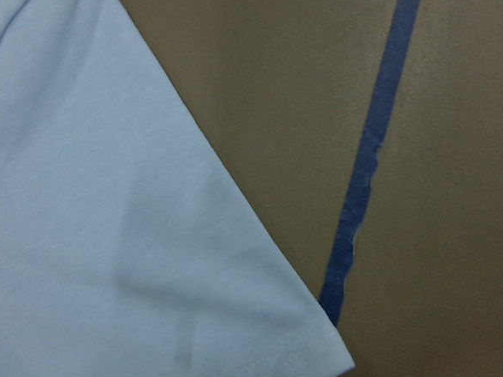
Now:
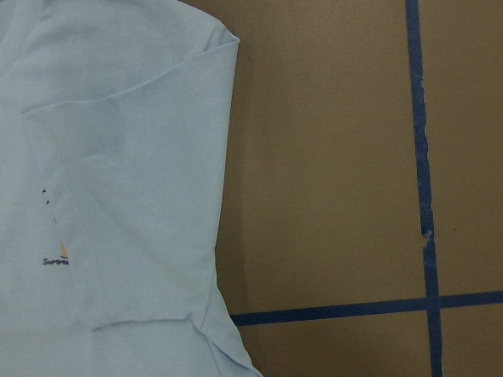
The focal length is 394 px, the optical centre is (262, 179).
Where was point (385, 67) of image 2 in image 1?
[326, 109]
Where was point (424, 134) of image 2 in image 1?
[352, 240]
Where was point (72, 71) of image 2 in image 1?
out of view
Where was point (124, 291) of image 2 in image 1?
out of view
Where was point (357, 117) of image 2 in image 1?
[253, 171]
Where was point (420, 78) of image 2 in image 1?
[378, 145]
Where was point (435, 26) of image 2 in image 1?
[430, 70]
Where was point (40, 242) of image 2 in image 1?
out of view
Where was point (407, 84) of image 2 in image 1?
[353, 147]
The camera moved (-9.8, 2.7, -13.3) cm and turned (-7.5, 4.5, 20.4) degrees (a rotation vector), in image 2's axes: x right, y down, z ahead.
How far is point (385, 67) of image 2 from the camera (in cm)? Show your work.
In image 1: (326, 109)
Lens distortion: small
Without the rotation = (326, 109) rotated by (7.5, -4.5, -20.4) degrees = (259, 43)
Parallax in x = 259 - 385 = -126 px
Pixels from centre = 259 - 262 = -3 px
Depth = (focal length × move right - pixels from centre × move ahead) / parallax = (394 × (-9.8) - (-3) × (-13.3)) / (-126) = (-3861.2 - 39.9) / (-126) = -3901.1 / (-126) = 31.0 cm
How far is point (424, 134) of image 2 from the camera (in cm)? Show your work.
In image 1: (352, 240)
Lens distortion: small
Without the rotation = (352, 240) rotated by (7.5, -4.5, -20.4) degrees = (326, 160)
Parallax in x = 326 - 424 = -98 px
Pixels from centre = 326 - 262 = 64 px
Depth = (focal length × move right - pixels from centre × move ahead) / parallax = (394 × (-9.8) - 64 × (-13.3)) / (-98) = (-3861.2 - (-851.2)) / (-98) = -3010 / (-98) = 30.7 cm
